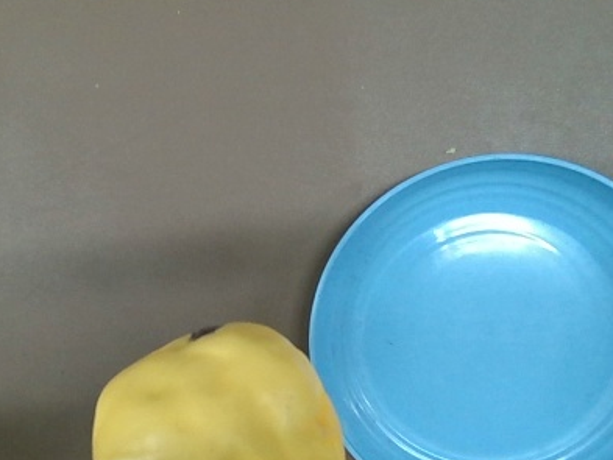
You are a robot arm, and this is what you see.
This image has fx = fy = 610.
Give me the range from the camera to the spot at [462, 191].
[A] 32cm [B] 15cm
A
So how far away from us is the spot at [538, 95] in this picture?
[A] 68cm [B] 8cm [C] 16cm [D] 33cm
D
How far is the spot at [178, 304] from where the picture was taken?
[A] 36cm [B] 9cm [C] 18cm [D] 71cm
A
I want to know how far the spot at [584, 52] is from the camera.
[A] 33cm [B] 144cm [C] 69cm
A
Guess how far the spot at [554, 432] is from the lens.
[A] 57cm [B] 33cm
B
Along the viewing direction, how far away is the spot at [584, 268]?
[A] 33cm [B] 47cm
A
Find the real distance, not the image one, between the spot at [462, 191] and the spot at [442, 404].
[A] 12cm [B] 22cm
A
